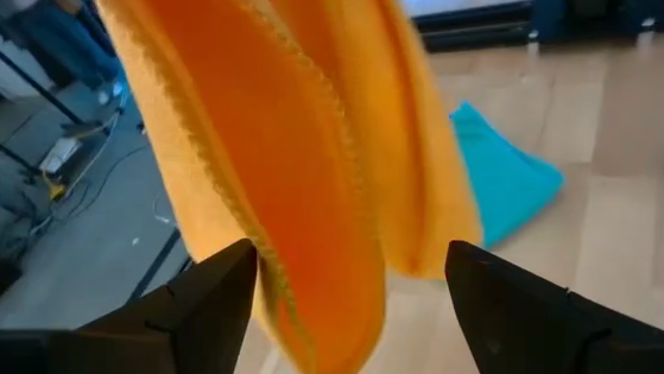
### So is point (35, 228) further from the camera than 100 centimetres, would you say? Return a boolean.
True

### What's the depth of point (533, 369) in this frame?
7.1 centimetres

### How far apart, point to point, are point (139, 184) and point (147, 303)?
259.3 centimetres

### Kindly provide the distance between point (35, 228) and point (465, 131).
297.9 centimetres

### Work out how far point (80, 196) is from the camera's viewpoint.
257.7 centimetres

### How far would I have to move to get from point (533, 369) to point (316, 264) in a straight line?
6.4 centimetres

